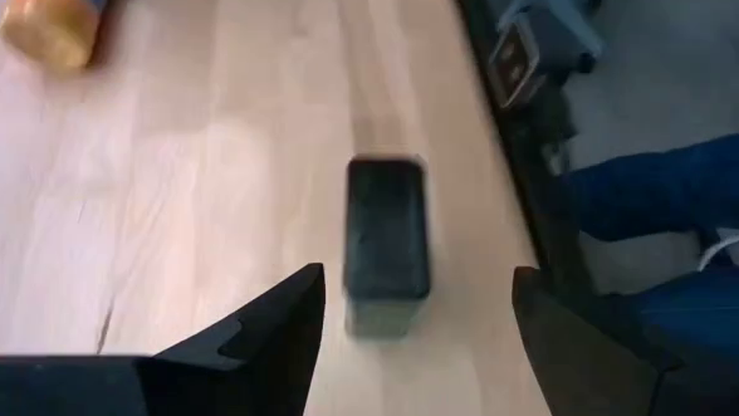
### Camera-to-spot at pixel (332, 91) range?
29.0 centimetres

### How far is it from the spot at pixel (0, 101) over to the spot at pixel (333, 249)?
24.9 centimetres

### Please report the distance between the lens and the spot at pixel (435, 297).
22.7 centimetres

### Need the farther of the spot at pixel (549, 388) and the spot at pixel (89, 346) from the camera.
the spot at pixel (89, 346)

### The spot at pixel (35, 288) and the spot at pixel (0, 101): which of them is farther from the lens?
the spot at pixel (0, 101)

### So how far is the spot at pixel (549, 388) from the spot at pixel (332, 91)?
24.6 centimetres

